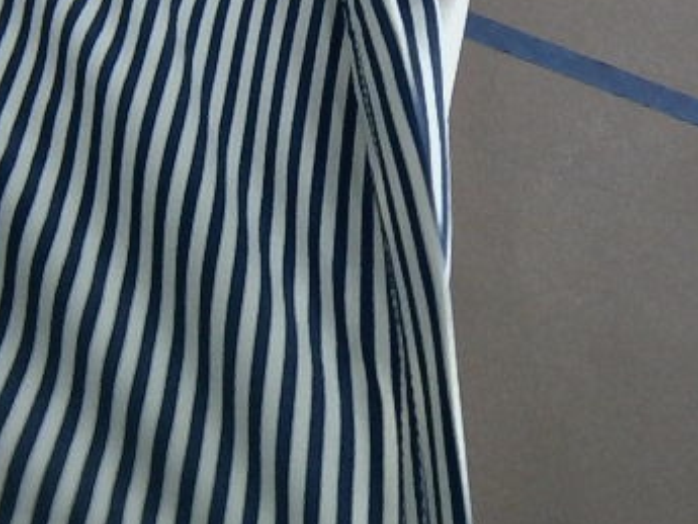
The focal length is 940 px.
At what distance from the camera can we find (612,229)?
25.0cm

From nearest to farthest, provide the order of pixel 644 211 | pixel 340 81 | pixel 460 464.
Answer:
pixel 460 464 → pixel 340 81 → pixel 644 211

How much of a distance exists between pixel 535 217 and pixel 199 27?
0.322ft

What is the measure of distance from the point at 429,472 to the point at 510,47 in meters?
0.140

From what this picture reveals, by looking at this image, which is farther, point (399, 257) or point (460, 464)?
point (399, 257)

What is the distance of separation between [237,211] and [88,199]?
0.104 feet

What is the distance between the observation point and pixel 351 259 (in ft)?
0.671

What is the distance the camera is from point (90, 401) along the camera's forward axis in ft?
0.615

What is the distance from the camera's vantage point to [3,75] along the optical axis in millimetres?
213

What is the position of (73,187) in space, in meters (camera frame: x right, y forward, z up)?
(-0.059, 0.204, 0.016)

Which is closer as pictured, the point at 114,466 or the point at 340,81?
the point at 114,466

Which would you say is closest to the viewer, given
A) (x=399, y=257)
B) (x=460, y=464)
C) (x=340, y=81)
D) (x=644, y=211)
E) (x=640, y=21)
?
(x=460, y=464)

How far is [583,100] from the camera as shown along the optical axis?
0.267 meters

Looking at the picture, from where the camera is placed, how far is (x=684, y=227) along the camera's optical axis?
0.834 ft

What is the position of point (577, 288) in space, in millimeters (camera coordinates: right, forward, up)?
(59, 239, -7)

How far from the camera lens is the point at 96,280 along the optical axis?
7.74 inches

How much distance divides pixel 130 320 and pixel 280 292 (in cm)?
3.1

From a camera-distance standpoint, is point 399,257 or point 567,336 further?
point 567,336

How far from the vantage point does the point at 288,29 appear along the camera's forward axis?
0.744ft

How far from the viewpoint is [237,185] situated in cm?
20.8

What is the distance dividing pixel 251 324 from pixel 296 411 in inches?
0.81

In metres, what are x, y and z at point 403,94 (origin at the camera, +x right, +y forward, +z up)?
(0.012, 0.209, 0.038)

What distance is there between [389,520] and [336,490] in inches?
0.46
